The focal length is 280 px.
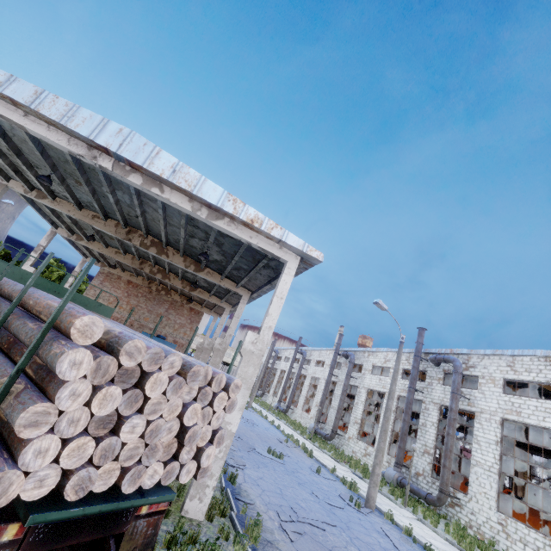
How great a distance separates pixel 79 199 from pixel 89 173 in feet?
11.5

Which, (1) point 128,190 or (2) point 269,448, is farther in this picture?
(2) point 269,448

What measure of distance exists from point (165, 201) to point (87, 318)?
6616mm

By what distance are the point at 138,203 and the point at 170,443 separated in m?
9.98

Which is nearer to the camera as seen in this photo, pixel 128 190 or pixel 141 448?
pixel 141 448

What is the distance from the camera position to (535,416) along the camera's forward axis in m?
16.2

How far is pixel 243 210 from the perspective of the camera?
29.7 ft

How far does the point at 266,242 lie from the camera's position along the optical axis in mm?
9508

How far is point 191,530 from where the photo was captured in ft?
20.0

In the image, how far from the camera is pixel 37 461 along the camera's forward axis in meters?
2.72

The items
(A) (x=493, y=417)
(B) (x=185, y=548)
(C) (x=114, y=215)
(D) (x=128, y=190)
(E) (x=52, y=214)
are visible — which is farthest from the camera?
(A) (x=493, y=417)

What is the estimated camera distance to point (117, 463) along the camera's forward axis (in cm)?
343

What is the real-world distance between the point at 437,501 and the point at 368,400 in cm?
1275

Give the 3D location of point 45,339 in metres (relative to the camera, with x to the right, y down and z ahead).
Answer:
(-2.63, 0.73, 3.14)

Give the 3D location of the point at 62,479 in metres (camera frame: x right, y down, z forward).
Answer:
(-2.29, 2.19, 2.96)

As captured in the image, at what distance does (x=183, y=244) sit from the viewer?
13.4 metres

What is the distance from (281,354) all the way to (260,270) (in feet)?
159

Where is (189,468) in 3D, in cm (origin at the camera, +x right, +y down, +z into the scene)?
(-137, 308, 439)

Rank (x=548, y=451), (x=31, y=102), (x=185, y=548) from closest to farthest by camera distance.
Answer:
(x=185, y=548) < (x=31, y=102) < (x=548, y=451)

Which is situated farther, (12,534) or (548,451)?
(548,451)

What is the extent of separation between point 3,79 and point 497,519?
95.3ft

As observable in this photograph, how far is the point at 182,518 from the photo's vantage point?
683cm

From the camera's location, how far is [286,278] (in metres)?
9.44
